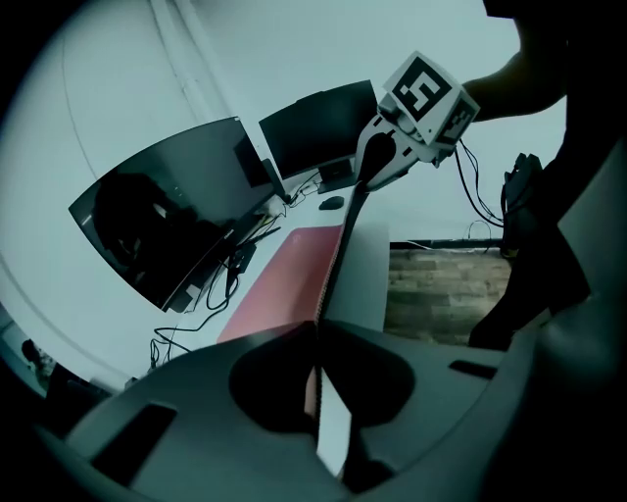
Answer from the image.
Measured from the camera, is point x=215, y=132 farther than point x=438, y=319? No
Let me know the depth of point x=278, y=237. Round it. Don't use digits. Fifty-three centimetres
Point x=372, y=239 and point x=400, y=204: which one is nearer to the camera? Point x=372, y=239
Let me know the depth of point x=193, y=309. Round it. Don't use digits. Forty centimetres
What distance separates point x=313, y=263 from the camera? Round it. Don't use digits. Thirty-seven centimetres
